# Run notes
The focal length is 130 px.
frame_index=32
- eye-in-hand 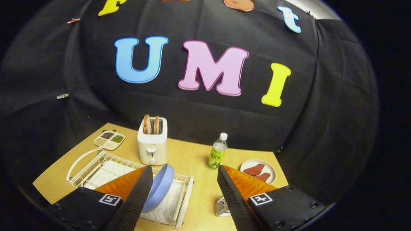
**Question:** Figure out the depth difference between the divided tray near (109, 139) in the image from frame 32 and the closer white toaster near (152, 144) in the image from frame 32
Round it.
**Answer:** 11 centimetres

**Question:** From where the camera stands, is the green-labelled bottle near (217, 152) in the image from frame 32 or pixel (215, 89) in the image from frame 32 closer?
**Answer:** The green-labelled bottle near (217, 152) in the image from frame 32

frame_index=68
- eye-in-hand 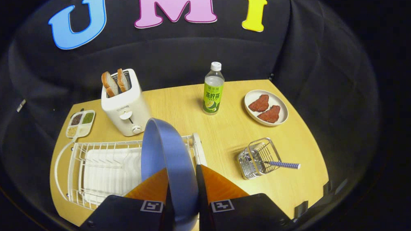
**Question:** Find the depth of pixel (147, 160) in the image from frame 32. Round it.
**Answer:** 48 centimetres

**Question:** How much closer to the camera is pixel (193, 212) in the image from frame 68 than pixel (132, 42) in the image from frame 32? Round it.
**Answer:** 47 centimetres

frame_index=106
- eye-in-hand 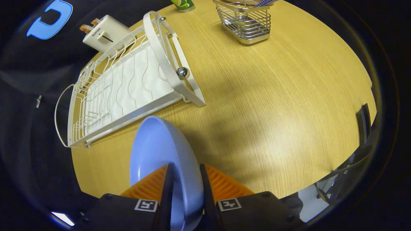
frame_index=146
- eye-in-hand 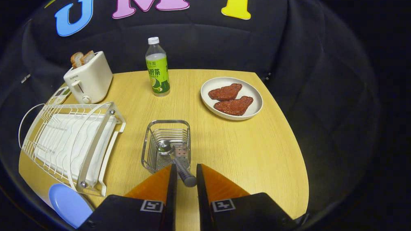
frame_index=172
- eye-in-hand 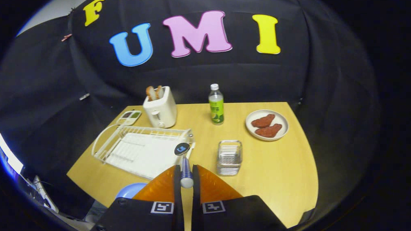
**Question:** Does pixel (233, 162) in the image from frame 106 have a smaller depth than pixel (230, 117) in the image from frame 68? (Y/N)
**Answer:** Y

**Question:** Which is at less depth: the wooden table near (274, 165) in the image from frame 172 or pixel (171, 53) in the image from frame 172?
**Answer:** The wooden table near (274, 165) in the image from frame 172

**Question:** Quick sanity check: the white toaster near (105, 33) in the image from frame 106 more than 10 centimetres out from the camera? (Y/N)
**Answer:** Y

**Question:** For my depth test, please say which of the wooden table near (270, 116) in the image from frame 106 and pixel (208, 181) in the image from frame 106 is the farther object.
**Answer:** The wooden table near (270, 116) in the image from frame 106

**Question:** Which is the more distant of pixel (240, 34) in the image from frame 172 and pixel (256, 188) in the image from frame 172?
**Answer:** Pixel (240, 34) in the image from frame 172

